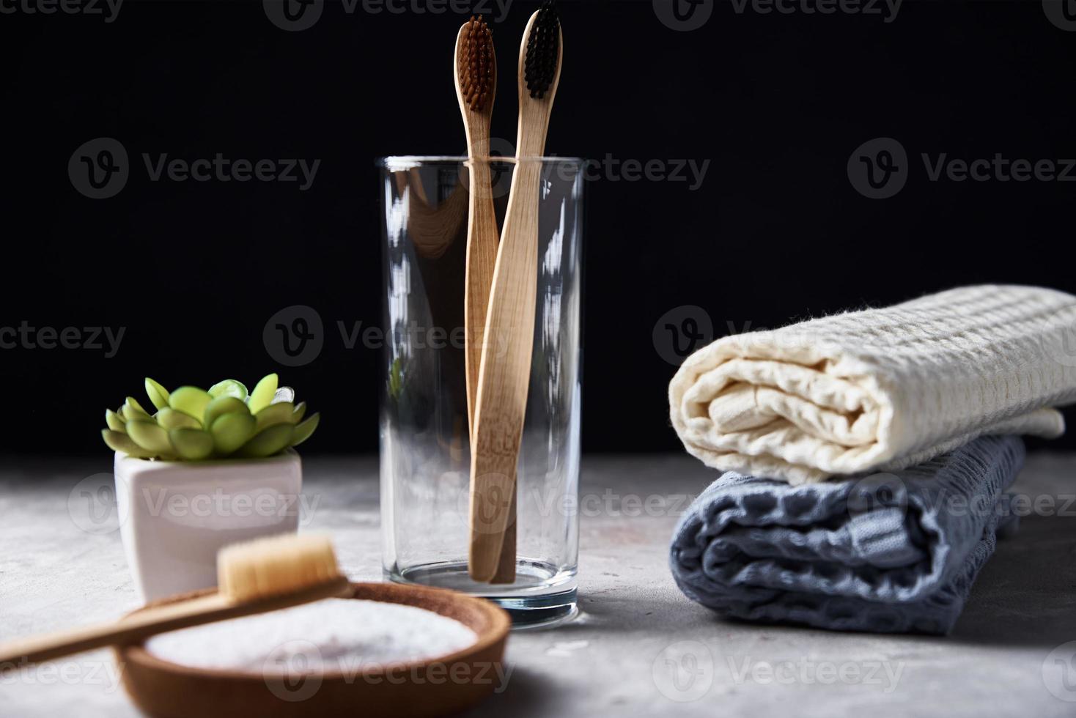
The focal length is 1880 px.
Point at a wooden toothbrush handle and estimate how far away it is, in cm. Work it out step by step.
Position in the image: (480, 306)
Opposite edges: (473, 152), (496, 580)
Size in the image = sqrt((496 - 473)**2 + (580 - 152)**2) = 429 px
Physical size ~ 14.1 cm
Distance = focal length * physical size / size in the image = 1880 * 14.1 / 429 = 61.8 cm
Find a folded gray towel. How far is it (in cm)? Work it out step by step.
Position in the image: (851, 543)
Opposite edges: (673, 572), (1013, 517)
Size in the image = sqrt((1013 - 673)**2 + (572 - 517)**2) = 344 px
Physical size ~ 10.9 cm
Distance = focal length * physical size / size in the image = 1880 * 10.9 / 344 = 59.6 cm
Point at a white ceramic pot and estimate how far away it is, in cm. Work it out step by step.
Position in the image: (199, 513)
Opposite edges: (124, 542), (300, 478)
Size in the image = sqrt((300 - 124)**2 + (542 - 478)**2) = 187 px
Physical size ~ 6.1 cm
Distance = focal length * physical size / size in the image = 1880 * 6.1 / 187 = 61.3 cm
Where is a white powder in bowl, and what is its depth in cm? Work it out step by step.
Position in the image: (317, 637)
Opposite edges: (149, 647), (471, 631)
Size in the image = sqrt((471 - 149)**2 + (647 - 631)**2) = 322 px
Physical size ~ 9.5 cm
Distance = focal length * physical size / size in the image = 1880 * 9.5 / 322 = 55.5 cm
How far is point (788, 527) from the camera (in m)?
0.597
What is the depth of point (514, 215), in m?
0.612
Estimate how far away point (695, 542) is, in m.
0.609
